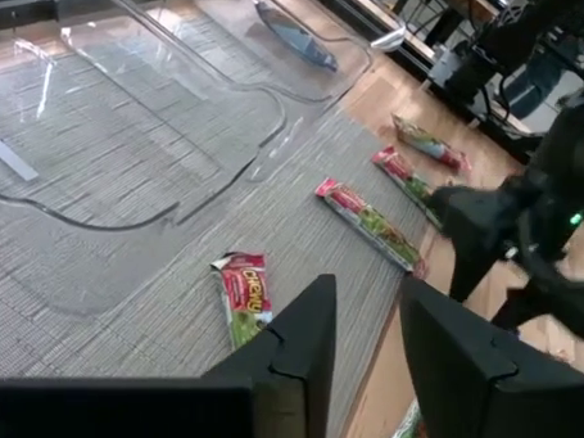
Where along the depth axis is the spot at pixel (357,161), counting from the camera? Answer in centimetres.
47.6 centimetres.
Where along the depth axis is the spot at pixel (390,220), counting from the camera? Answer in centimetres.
43.7 centimetres.
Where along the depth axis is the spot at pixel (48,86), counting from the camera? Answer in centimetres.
35.3 centimetres.
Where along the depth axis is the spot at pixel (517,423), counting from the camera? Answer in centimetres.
4.9 centimetres.
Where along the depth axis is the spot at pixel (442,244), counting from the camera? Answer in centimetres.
45.0 centimetres.
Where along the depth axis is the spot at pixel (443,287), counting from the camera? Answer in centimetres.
41.0 centimetres.
